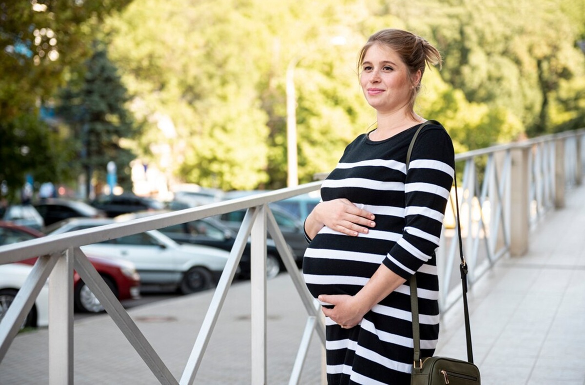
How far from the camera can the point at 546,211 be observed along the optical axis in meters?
12.5

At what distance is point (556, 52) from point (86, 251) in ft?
134

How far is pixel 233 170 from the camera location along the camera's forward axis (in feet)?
144

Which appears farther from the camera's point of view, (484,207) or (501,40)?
(501,40)

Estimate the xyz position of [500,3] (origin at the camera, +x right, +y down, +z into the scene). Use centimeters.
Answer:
(1292, -1177, 4838)

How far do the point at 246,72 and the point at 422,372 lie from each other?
1782 inches

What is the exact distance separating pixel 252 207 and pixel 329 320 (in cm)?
78

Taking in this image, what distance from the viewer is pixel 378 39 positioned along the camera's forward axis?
7.76 ft

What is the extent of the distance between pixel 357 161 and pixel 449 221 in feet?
37.8

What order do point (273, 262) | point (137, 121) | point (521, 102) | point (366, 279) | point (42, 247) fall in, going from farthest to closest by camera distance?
1. point (521, 102)
2. point (137, 121)
3. point (273, 262)
4. point (366, 279)
5. point (42, 247)

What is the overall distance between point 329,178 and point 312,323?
4.84 ft

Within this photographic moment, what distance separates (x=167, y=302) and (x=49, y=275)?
344 inches

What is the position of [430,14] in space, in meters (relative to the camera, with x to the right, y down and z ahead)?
(8.47, -10.92, 47.72)

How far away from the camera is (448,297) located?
20.4ft

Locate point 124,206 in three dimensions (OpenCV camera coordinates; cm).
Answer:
(-640, 53, 2956)

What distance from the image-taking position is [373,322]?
227 cm

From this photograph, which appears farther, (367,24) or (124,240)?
(367,24)

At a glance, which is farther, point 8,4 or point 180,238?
point 180,238

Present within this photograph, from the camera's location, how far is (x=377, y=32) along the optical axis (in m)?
2.39

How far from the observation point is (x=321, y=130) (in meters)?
39.5

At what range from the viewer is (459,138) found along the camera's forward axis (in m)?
41.1

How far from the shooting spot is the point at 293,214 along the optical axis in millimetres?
19781

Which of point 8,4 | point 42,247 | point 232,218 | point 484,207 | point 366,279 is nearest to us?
point 42,247
